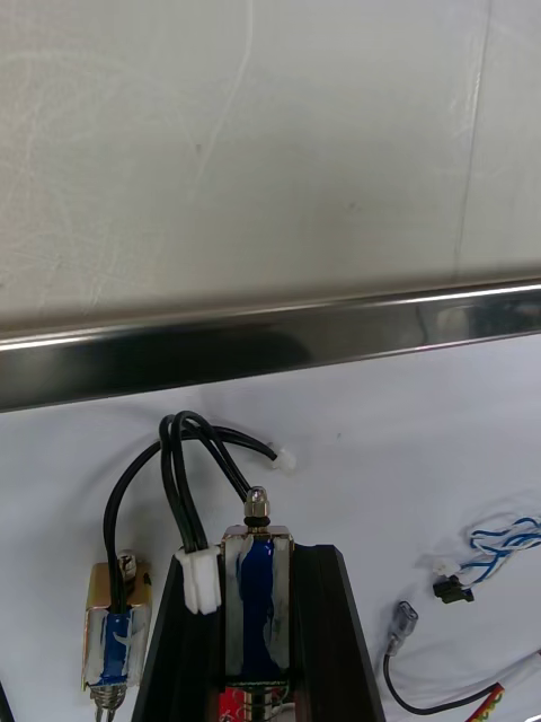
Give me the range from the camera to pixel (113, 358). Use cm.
9.7 cm
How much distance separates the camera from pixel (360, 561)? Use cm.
14.5 cm
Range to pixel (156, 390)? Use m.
0.104 m
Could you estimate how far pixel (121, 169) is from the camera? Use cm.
8.8 cm
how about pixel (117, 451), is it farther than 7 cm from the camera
Yes
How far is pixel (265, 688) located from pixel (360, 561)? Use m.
0.066 m
